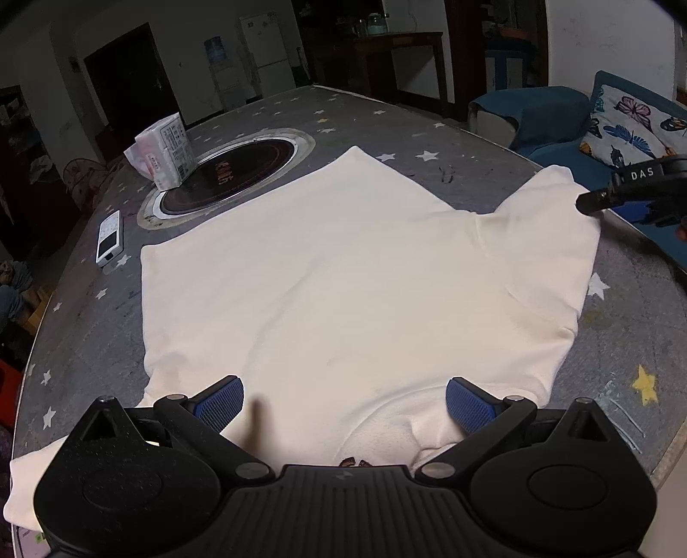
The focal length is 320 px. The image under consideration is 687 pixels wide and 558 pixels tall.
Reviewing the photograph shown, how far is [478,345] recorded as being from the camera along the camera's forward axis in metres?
0.169

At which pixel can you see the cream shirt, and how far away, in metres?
(343, 266), 0.233 metres

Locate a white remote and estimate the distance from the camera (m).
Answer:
(109, 236), 0.375 m

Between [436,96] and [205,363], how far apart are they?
2.813m

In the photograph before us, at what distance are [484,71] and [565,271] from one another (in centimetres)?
266.9

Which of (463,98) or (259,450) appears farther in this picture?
(463,98)

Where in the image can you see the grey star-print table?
[622, 343]

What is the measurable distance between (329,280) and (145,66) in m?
4.953

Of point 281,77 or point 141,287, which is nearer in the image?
point 141,287

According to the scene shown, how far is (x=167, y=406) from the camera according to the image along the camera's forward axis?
0.272 ft

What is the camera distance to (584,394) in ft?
0.457

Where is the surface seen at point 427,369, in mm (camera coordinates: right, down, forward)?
(44, 36, 167)

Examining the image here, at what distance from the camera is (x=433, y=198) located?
0.268m

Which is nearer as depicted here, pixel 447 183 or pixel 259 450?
pixel 259 450

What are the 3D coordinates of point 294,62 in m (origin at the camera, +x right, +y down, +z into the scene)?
(-0.723, -3.394, 3.552)

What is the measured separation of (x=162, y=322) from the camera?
8.97 inches

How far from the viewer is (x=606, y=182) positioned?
780 mm

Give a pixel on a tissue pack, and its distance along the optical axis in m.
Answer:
(165, 150), 0.421 m

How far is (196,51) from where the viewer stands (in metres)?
3.034

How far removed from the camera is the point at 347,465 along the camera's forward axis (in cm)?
13.2

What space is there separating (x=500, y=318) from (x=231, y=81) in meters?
4.868

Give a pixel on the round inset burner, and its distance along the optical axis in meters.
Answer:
[223,171], 0.465 meters
